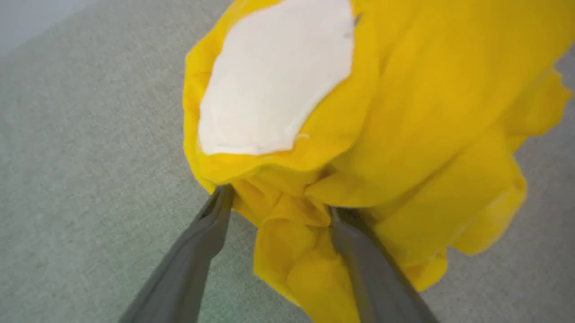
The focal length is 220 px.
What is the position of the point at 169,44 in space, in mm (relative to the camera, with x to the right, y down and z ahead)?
(-79, -76, 148)

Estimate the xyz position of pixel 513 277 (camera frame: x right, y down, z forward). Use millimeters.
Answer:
(116, 62, 105)

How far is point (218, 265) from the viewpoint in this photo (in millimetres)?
101

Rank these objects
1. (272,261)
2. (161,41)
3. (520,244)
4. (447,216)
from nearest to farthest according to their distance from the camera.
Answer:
(447,216), (272,261), (520,244), (161,41)

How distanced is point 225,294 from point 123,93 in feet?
0.426

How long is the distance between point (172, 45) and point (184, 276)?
0.147 metres

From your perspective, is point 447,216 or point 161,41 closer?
point 447,216

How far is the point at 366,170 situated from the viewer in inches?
2.60

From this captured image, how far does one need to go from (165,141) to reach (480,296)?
7.06 inches

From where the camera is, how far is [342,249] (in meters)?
0.079

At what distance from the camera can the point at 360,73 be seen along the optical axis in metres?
0.060

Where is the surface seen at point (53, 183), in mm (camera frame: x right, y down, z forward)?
(-126, 15, 115)

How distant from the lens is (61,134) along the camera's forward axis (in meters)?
0.125

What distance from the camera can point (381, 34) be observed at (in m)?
0.060

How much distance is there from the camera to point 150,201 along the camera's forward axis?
0.362ft

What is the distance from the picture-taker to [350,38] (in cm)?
6.1

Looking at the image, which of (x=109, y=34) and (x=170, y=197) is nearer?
(x=170, y=197)

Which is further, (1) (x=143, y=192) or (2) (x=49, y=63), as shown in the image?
(2) (x=49, y=63)

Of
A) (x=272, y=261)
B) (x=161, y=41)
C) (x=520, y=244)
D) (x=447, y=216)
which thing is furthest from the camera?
(x=161, y=41)

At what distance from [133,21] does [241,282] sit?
0.633 ft

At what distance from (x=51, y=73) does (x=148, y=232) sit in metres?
0.140

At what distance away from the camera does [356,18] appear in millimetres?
62

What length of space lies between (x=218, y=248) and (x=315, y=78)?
0.069 meters
